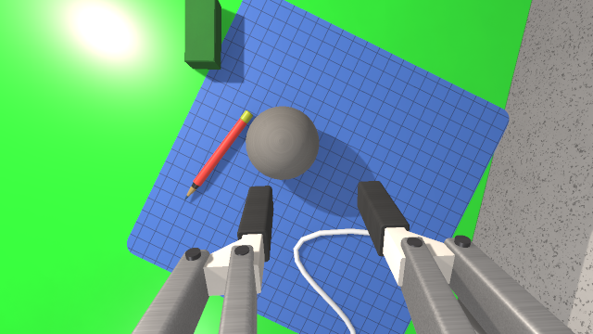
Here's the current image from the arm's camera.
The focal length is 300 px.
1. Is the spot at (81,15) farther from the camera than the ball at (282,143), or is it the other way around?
the spot at (81,15)
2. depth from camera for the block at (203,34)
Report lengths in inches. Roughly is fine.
11 inches
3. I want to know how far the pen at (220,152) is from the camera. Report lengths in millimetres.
302 millimetres
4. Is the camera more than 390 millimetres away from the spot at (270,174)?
nope
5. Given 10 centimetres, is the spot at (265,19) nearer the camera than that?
nope
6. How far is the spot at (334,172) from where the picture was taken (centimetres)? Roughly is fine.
31 centimetres
